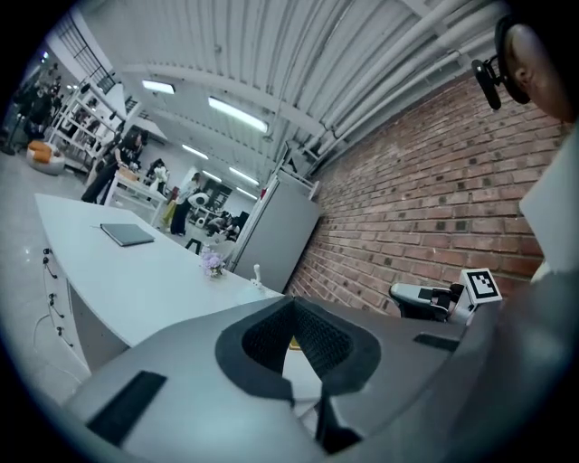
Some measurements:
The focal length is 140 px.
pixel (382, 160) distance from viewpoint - 0.888 metres
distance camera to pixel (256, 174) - 4.333 metres
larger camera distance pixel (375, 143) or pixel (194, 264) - pixel (375, 143)
